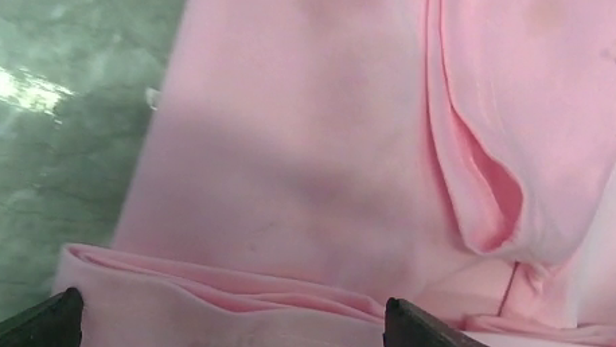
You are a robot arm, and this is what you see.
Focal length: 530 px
> Current distance from fingertips to the pink cloth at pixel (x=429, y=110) (meters)?
Approx. 0.101 metres.
